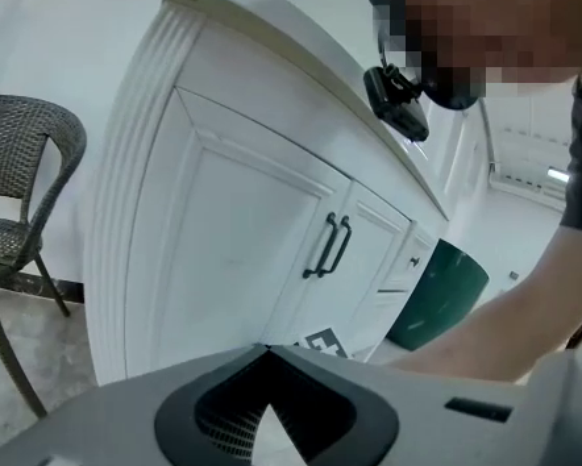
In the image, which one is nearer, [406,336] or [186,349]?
[186,349]

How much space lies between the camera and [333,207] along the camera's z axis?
33.3cm

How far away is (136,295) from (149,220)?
0.327 ft

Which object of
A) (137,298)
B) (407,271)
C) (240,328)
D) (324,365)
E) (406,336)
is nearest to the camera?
(324,365)

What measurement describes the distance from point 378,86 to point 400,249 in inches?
18.56

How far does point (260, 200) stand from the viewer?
255 millimetres

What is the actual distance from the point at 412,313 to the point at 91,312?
1.62 m

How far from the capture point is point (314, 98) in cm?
24.4

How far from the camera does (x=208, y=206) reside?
0.22 meters

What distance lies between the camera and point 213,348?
295 mm

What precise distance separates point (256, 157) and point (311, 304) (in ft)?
1.00

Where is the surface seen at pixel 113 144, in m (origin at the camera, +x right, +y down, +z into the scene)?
(-0.166, -0.090, 0.141)

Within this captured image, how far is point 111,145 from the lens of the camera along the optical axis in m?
0.14

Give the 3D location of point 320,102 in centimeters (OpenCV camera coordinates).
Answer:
(4.3, -18.2, 25.2)

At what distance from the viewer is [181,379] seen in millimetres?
60

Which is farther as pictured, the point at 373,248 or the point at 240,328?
the point at 373,248

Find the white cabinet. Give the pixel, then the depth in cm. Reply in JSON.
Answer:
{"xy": [220, 261], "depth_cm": 25.2}

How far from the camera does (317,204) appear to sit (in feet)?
1.02
